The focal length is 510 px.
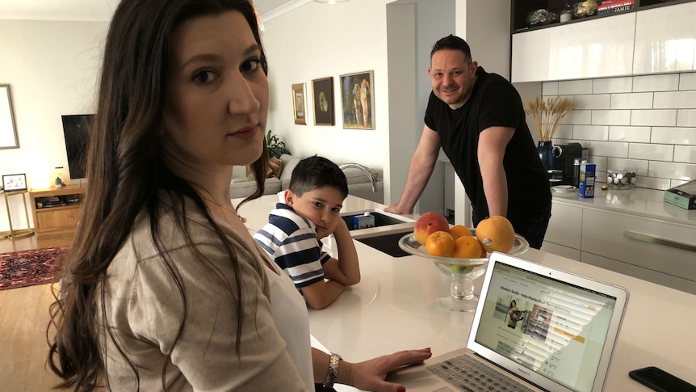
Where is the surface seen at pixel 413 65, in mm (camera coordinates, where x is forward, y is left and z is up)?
(4406, -573, 1139)

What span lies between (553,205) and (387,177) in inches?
70.4

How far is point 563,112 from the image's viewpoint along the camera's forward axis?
341 centimetres

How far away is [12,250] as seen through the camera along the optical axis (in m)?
5.85

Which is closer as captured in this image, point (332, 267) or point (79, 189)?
point (79, 189)

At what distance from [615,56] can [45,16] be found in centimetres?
655

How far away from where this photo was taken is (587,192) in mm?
2910

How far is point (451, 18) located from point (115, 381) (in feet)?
18.1

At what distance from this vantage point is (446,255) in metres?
1.26

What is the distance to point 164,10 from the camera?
57 cm

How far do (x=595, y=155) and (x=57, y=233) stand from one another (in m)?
6.26

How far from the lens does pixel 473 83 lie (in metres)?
2.15

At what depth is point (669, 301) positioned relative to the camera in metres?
1.31

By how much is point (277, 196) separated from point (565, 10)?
2.18 metres

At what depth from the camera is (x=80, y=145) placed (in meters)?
0.78

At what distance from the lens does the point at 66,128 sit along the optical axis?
21.6ft

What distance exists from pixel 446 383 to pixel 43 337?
3463mm

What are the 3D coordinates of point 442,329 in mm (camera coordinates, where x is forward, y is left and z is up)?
(1242, -233, -327)

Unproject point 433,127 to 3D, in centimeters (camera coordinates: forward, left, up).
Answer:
(241, -41, 33)

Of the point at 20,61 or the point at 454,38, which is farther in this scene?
the point at 20,61

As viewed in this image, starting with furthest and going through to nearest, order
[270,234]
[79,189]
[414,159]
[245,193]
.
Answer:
[245,193] → [414,159] → [270,234] → [79,189]

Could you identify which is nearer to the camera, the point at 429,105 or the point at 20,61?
the point at 429,105

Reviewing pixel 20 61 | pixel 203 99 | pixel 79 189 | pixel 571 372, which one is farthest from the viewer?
pixel 20 61
